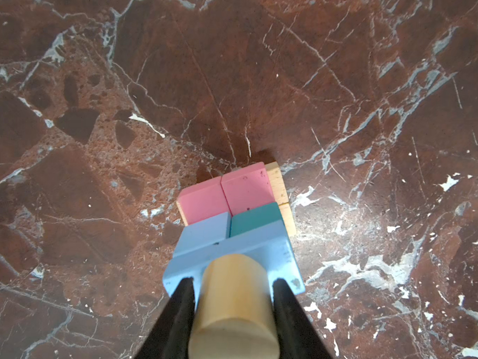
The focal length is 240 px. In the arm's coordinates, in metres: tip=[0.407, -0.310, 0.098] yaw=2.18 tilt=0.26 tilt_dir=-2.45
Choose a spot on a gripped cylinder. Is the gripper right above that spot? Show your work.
Gripped cylinder: pixel (233, 310)
Spot straight below the gripper: (234, 295)
Gap right in the image ≈ 0.000 m
Gap up in the image ≈ 0.009 m (as if seen from straight overhead; perspective puts the point's pixel below the landing spot)
Image right, in the arm's axes = (cos(yaw), sin(yaw)) = (cos(2.18), sin(2.18)) = (-0.572, 0.820)
Image up, in the arm's axes = (-sin(yaw), cos(yaw)) = (-0.820, -0.572)
Move = gap right × image right + gap up × image up = 0.000 × (-0.572, 0.820) + 0.009 × (-0.820, -0.572) = (-0.007, -0.005) m
Target = tip + move = (0.407, -0.310) + (-0.007, -0.005) = (0.400, -0.315) m
Distance to move = √((-0.007)² + (-0.005)²) = 0.009 m
Lined up (within 0.02 m)? 0.009 < 0.02, so yes
